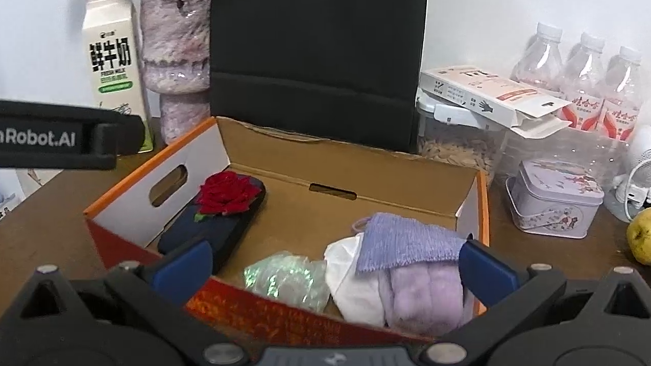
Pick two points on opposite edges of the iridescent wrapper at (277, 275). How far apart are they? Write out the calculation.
Actual span ≈ 6.4 cm
Edges: (245, 267), (329, 289)
Apparent span = √((329 - 245)² + (289 - 267)²) = 87 px
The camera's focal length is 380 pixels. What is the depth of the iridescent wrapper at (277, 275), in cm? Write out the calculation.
Depth = focal length · actual span / apparent span = 380 · 6.4 / 87 = 28.0 cm
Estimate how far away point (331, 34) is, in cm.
38.6
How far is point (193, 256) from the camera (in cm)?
11.4
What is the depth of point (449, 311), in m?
0.248
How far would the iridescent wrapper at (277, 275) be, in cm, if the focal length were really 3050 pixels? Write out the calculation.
Depth = focal length · actual span / apparent span = 3050 · 6.4 / 87 = 224.4 cm
